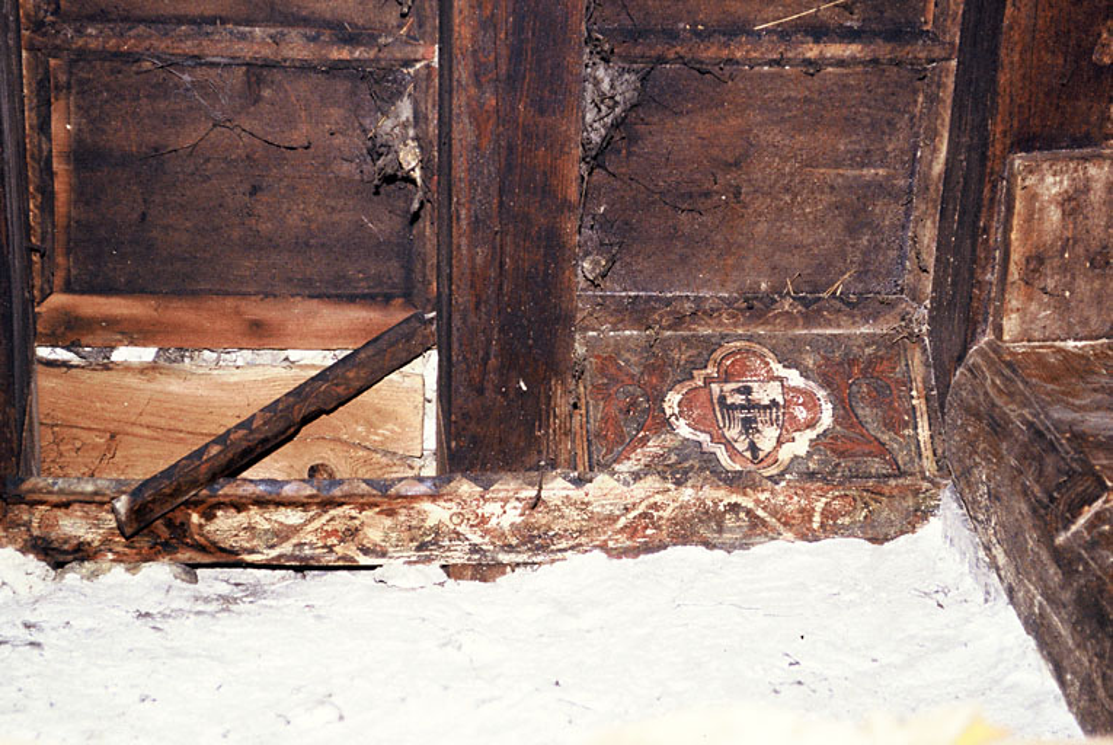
Question: narrower than 2 centimeters, the diagonal wooden pole at <272, 424>? Reply YES or NO.
Answer: NO

Question: The length of the diagonal wooden pole at <272, 424> is what?
Answer: 41 centimeters

Question: How far away from the viewer does the diagonal wooden pole at <272, 424> sit?
Answer: 131 centimeters

Question: Depth estimate for the recessed wood panel at <204, 411>, please.
Answer: 149 centimeters

